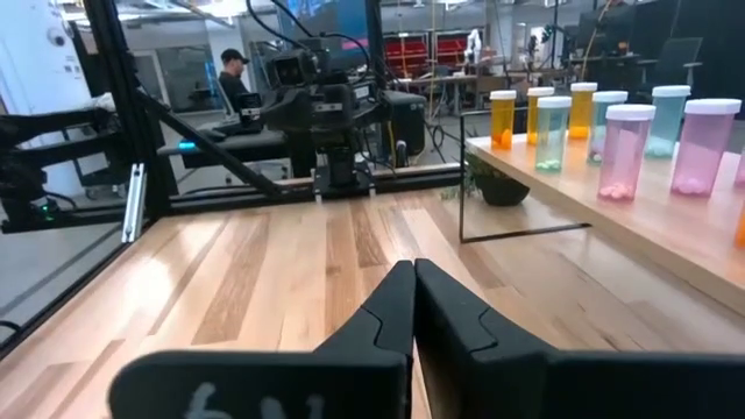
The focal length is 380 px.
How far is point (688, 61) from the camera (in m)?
4.431
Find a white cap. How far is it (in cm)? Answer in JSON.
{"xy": [622, 112], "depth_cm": 23.9}
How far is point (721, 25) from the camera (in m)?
4.252
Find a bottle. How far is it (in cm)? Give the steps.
Position in the image: (710, 112)
Endpoints: (697, 196), (714, 100)
Size in pixels = √((714 − 697)² + (196 − 100)²) = 97 px
Actual size ≈ 6.4 cm
Depth = focal length × actual size / size in pixels = 380 × 6.4 / 97 = 25.1 cm
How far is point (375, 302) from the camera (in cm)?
7.6
